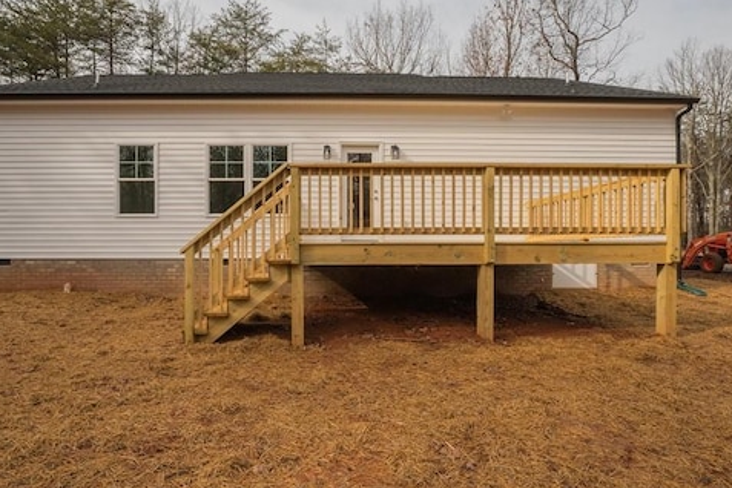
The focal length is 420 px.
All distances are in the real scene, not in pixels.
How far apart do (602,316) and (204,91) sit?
781 centimetres

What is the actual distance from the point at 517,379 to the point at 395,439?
1714 millimetres

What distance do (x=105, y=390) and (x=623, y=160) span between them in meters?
9.72

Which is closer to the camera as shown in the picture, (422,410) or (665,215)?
(422,410)

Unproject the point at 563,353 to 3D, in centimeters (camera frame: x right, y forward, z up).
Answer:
(210, 480, -119)

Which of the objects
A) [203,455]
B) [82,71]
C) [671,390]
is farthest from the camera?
[82,71]

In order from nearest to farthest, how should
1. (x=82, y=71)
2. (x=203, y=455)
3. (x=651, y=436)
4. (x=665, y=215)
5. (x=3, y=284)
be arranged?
1. (x=203, y=455)
2. (x=651, y=436)
3. (x=665, y=215)
4. (x=3, y=284)
5. (x=82, y=71)

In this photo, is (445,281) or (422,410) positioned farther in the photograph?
(445,281)

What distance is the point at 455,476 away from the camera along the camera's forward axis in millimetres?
2348

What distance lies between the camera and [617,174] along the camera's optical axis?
18.3 feet

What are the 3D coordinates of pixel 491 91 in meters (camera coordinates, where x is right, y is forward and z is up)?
(2.49, 8.97, 3.11)

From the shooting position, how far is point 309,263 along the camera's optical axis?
193 inches

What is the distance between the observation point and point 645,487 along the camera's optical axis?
2357mm

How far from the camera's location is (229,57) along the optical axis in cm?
1960

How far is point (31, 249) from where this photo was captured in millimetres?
7530

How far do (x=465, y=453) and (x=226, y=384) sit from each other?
214 cm

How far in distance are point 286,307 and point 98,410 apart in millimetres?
4095

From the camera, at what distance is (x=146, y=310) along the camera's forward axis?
6.59m

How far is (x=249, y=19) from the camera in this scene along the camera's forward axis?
19948 mm

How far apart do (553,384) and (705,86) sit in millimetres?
31606

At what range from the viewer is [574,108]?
879 centimetres

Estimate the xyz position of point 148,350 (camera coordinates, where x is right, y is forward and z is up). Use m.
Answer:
(-2.53, 4.54, -1.23)
